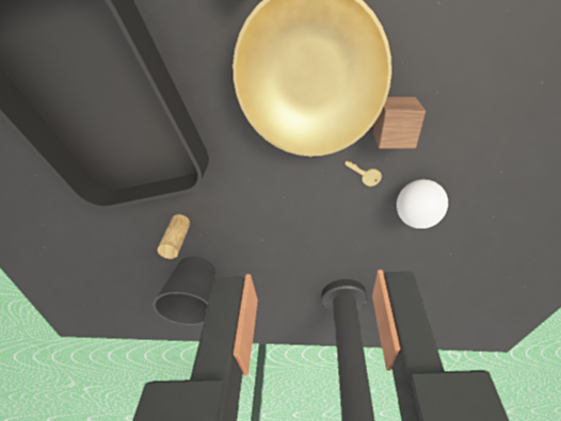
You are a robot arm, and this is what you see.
### The gripper must shift which way to line up with the block @ x=399, y=123, left or right?
Options: left | right
right

### The gripper needs to line up with the ball @ x=421, y=204; what side-to-side move does that take?
Options: right by 14.4cm | left by 14.4cm
right by 14.4cm

### In this wrist-cam shot, is the cup @ x=190, y=282 on the left or the right side of the fingers?
Options: left | right
left

### Quick check: fingertips to the cylinder @ x=174, y=237, along the approach axis, how far?
Options: 11.7cm | 23.5cm
23.5cm

### Is 60cm more than the distance from the fingertips to the key @ x=367, y=174?
Options: No | Yes
Yes

### My fingers vs point x=378, y=64: how far apart, left to right?
Options: right by 7.2cm | left by 7.2cm
right by 7.2cm

